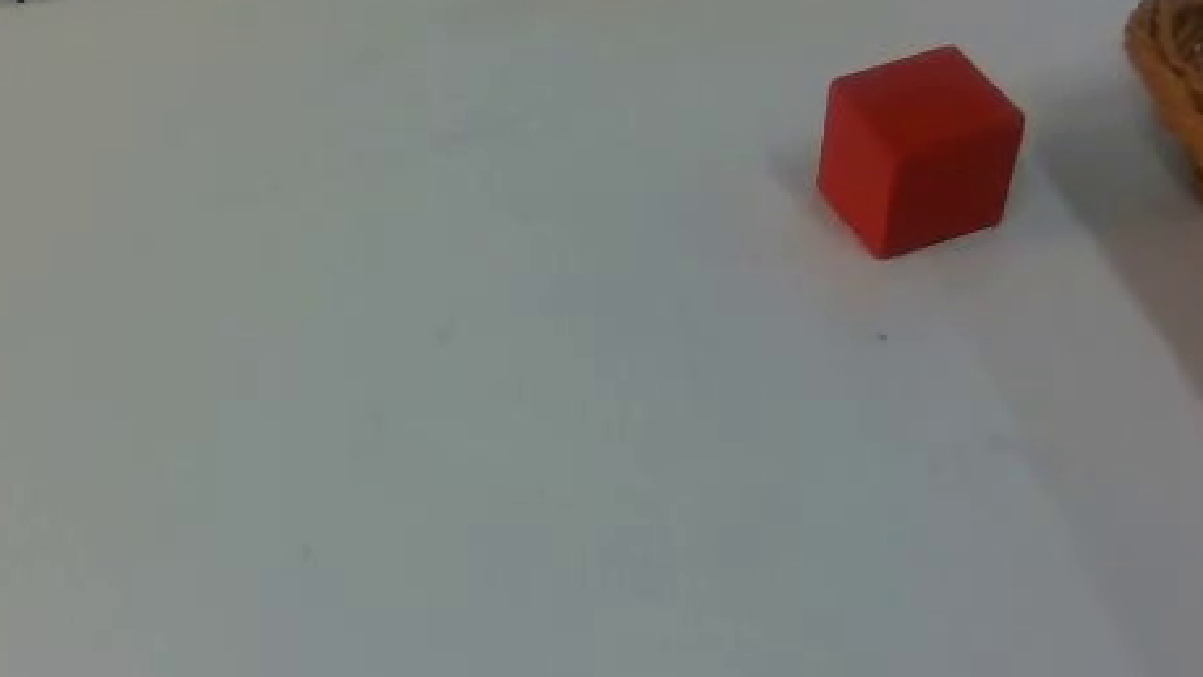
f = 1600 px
**Question:** Does the red cube at <924, 137> measure less than 30 millimetres from side to side? Answer yes or no.
**Answer:** No

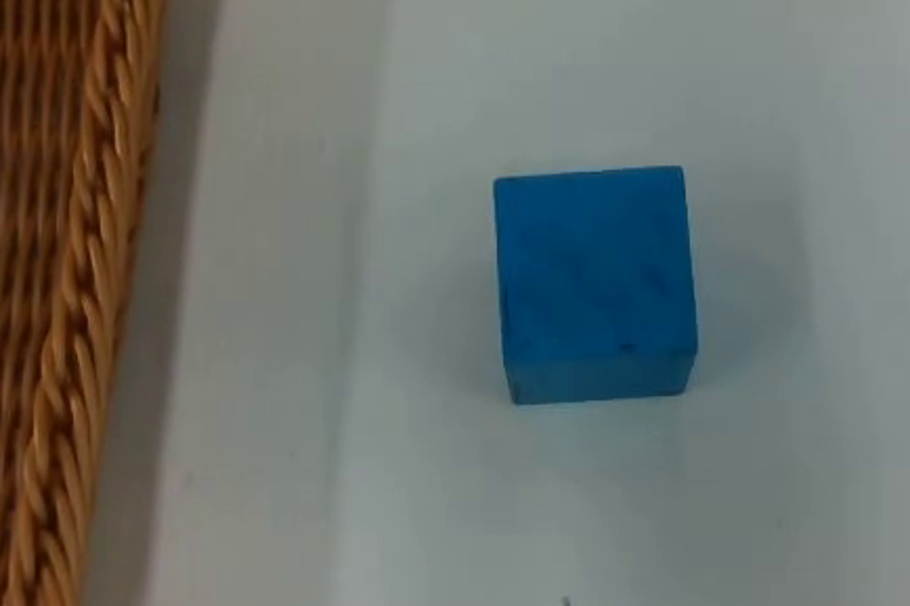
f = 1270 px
**Question:** Does the blue square block at <590, 244> measure less than 20 millimetres from side to side? Answer yes or no.
**Answer:** No

